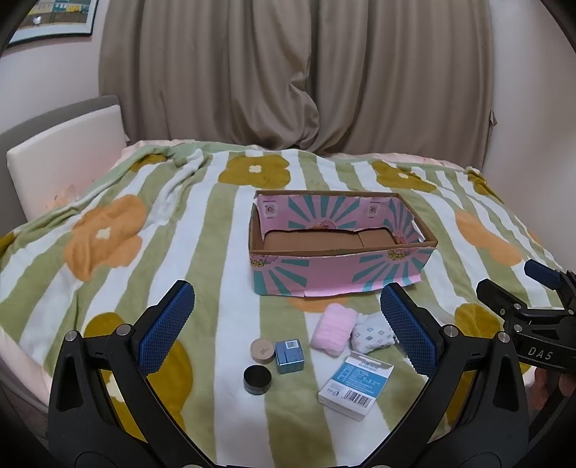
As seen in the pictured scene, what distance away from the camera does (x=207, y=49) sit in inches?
25.96

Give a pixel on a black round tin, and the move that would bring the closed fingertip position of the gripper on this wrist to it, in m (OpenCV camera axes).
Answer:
(256,379), offset (-0.040, 0.164, 0.099)

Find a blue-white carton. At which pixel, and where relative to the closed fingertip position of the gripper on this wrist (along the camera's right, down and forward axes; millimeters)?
(356, 385), offset (88, 173, 87)

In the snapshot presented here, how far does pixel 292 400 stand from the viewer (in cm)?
22.5

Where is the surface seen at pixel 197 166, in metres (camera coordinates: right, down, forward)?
(-0.342, -0.215, 0.772)

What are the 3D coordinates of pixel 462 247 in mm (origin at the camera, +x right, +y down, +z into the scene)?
(472, 67, 463)

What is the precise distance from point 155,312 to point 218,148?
930 mm

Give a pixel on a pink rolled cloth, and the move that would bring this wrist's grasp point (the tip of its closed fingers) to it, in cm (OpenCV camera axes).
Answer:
(333,329), offset (6.7, 12.2, 16.4)

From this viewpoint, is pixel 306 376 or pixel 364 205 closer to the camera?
pixel 306 376

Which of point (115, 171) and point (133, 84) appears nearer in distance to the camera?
point (115, 171)

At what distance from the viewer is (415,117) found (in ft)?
2.954

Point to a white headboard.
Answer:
[61, 162]

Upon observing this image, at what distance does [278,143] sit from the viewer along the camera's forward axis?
34.35 inches

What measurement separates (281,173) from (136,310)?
0.629m

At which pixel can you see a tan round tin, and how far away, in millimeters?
(262, 349), 280 millimeters

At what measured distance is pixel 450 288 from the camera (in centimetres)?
38.4

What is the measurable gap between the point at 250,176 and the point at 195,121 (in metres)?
0.394

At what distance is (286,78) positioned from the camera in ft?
2.415

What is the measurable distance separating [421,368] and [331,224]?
447mm

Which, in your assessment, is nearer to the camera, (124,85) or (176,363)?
(176,363)

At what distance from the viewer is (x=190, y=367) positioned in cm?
25.2

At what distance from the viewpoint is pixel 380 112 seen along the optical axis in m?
0.914

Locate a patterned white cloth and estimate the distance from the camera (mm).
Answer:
(373,335), 278 mm
